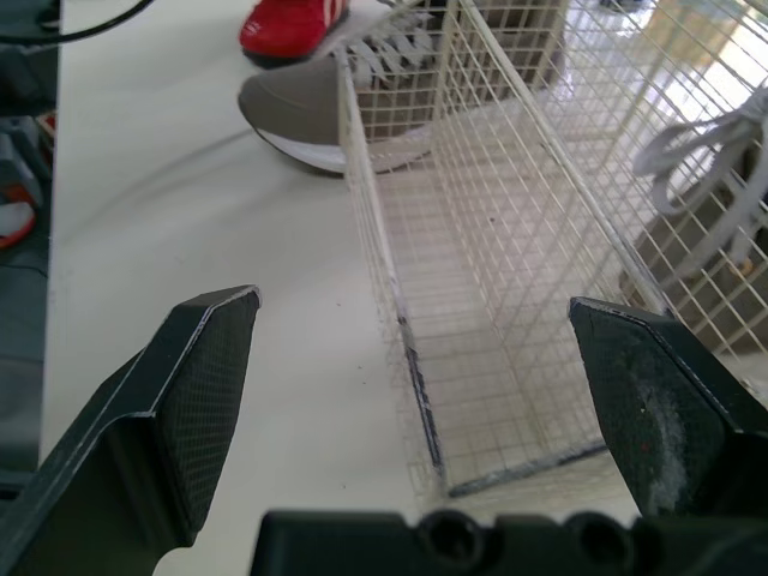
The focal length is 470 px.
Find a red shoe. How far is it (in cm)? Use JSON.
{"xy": [283, 30], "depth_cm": 41.0}
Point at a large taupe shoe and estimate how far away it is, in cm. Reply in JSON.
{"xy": [289, 105], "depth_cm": 31.7}
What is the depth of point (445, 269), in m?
0.292
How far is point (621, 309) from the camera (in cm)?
8.6
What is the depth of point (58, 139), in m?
0.360
